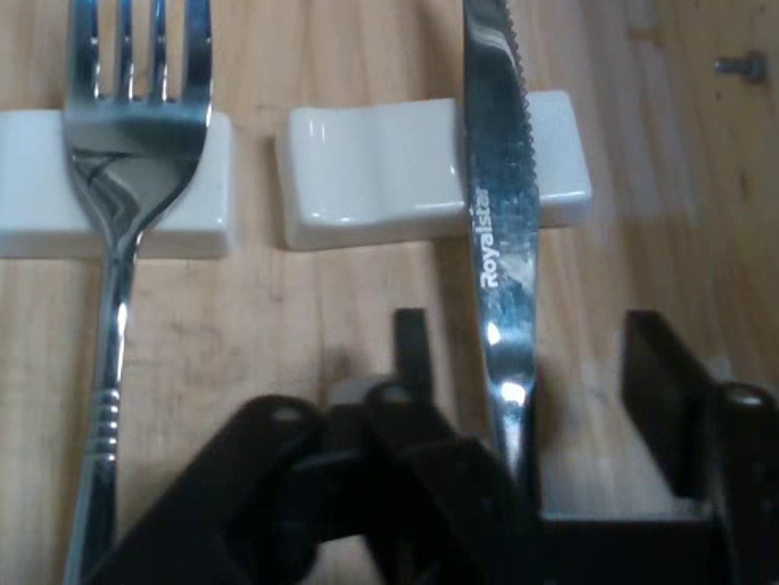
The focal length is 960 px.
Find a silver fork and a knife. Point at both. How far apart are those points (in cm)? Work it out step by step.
Silver fork: pixel (135, 147), depth ≈ 21.4 cm
Knife: pixel (503, 196), depth ≈ 22.4 cm
Gap in the image plane ≈ 8.4 cm
Depth gap = 22.4 - 21.4 = 1.0 cm
Total distance = sqrt(gap in the image plane^2 + depth gap^2) = sqrt(8.4^2 + 1.0^2) = 8.5 cm
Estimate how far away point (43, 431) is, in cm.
21.2
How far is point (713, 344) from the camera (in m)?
0.235
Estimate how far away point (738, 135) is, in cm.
22.8
